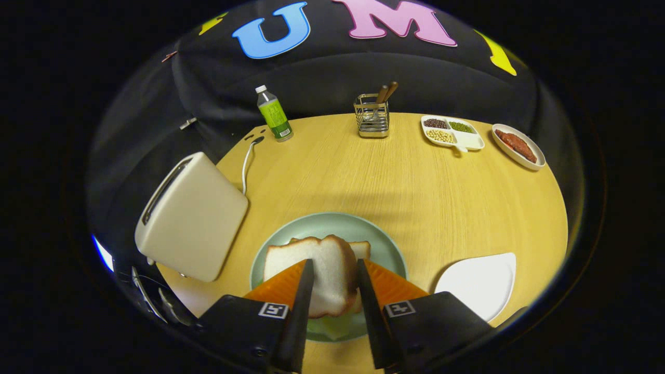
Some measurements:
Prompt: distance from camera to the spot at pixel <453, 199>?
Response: about 23.0 centimetres

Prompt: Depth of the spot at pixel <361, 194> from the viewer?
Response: about 28.2 centimetres

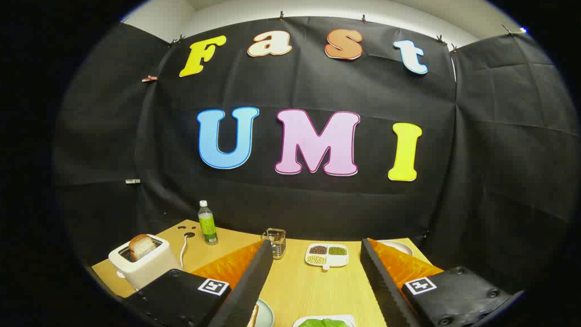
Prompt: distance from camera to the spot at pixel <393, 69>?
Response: about 69.3 centimetres

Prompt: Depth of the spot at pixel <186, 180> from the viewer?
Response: about 90.7 centimetres

